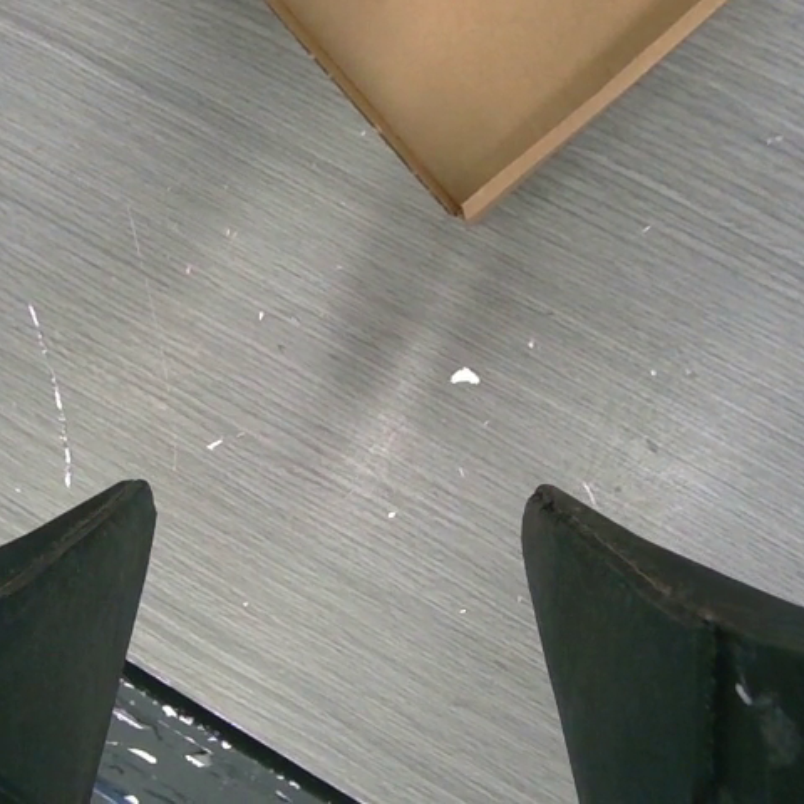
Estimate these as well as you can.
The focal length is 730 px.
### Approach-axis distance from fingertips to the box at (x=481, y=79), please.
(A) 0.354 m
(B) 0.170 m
B

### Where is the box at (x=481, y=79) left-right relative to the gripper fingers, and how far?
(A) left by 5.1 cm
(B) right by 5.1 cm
B

